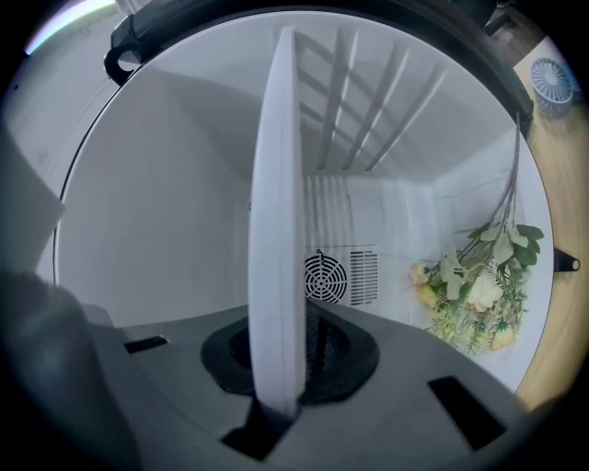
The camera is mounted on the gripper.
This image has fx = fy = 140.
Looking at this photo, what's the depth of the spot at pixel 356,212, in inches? 8.3 in
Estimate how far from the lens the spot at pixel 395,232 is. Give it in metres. 0.204 m
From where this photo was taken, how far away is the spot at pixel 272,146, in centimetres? 6.4 cm
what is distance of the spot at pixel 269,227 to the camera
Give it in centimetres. 5.9 cm
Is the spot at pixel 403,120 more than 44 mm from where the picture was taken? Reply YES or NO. YES
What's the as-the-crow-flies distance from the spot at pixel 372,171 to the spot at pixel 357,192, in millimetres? 41 mm
